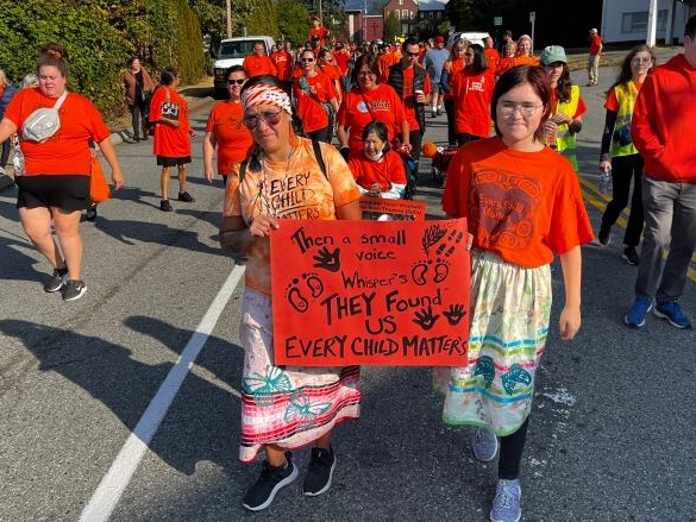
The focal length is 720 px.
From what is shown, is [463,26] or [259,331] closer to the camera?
[259,331]

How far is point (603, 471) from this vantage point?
330cm

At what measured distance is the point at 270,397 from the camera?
2.89m

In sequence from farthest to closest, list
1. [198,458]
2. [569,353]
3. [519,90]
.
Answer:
[569,353]
[198,458]
[519,90]

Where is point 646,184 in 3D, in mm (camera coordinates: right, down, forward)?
(1992, -508, 4849)

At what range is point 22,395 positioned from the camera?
4184 millimetres

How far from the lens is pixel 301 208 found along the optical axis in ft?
9.36

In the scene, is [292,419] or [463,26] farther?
[463,26]

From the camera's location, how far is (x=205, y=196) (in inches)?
393

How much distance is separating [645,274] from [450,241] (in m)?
2.83

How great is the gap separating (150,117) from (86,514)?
686 cm

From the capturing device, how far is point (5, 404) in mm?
4074

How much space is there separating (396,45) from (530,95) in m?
25.3

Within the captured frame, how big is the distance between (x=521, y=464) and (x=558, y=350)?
1430 mm

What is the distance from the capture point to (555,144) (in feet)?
20.2

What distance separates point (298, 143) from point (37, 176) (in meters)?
3.45

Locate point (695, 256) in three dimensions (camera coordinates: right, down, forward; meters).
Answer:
(3.19, -0.04, 6.68)

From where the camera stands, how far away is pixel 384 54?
1833cm

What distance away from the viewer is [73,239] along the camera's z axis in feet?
19.3

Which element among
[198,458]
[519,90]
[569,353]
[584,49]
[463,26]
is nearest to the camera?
[519,90]

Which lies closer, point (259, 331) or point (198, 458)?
point (259, 331)

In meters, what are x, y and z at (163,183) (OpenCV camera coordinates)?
(-2.34, -0.98, 9.16)

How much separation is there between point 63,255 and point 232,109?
7.23ft
